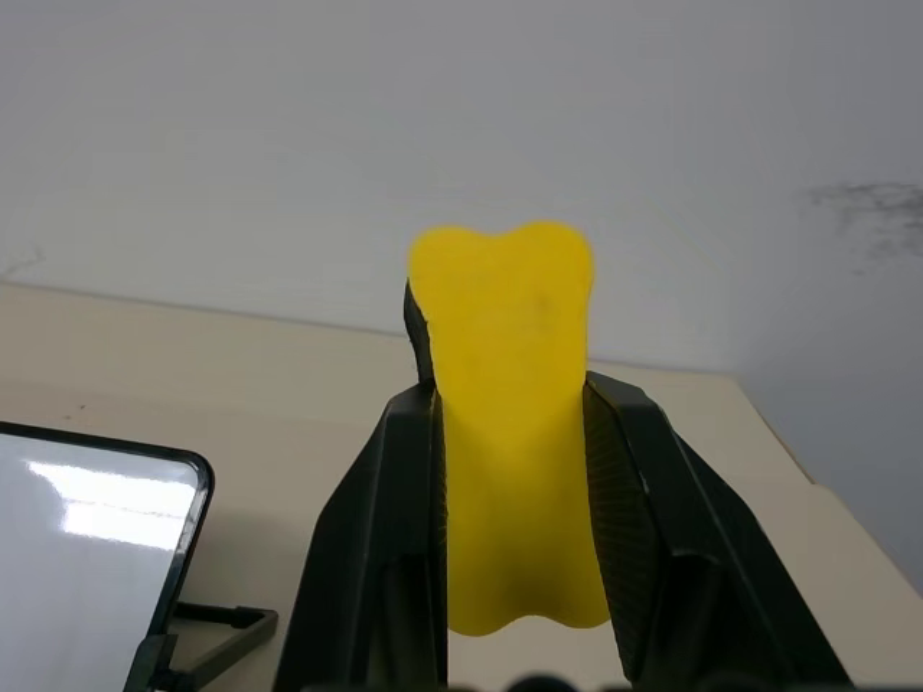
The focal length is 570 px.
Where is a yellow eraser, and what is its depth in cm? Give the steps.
Pixel: (514, 418)
Opposite edges: (499, 234), (519, 617)
Apparent size = √((519 − 499)² + (617 − 234)²) = 384 px
Actual size ≈ 6.4 cm
Depth = focal length × actual size / apparent size = 570 × 6.4 / 384 = 9.5 cm
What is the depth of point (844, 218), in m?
0.603
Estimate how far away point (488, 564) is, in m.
0.093
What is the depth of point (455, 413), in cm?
9.4
